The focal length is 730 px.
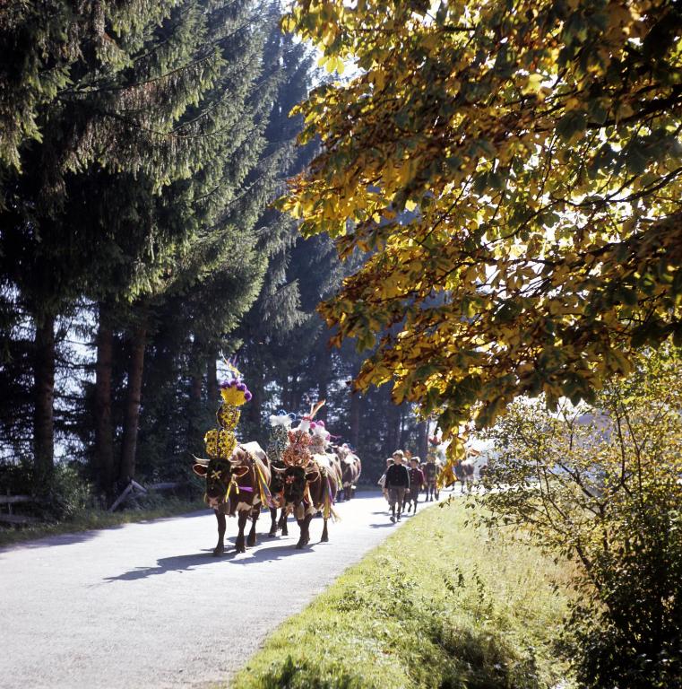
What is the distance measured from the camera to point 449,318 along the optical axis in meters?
5.38

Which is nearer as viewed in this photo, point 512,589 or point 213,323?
point 512,589

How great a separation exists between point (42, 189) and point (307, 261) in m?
29.1

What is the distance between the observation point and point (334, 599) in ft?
28.3

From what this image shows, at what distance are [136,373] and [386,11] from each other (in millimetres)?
17511

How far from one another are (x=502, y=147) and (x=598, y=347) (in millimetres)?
1445

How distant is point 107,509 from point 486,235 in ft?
55.1

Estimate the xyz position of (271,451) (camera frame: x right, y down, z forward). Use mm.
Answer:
(-1646, 2521, 17094)

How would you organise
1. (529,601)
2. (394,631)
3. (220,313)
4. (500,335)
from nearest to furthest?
1. (500,335)
2. (394,631)
3. (529,601)
4. (220,313)

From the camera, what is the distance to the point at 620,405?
351 inches

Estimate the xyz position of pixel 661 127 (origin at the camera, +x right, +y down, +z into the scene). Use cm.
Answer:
(184, -124, 416)

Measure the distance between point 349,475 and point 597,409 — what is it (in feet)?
69.6

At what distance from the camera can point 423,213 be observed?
6.00 metres

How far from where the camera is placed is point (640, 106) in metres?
5.03

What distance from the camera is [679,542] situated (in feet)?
23.0

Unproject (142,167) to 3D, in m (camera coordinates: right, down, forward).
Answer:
(-3.60, -3.22, 13.20)

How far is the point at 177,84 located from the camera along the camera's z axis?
44.1 feet

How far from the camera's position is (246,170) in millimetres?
20953

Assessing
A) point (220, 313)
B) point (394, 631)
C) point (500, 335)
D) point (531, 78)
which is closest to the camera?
point (531, 78)

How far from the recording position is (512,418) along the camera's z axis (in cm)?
1010

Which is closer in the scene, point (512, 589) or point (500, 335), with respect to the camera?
point (500, 335)

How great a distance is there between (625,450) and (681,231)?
5620 mm

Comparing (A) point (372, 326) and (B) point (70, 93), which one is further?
(B) point (70, 93)
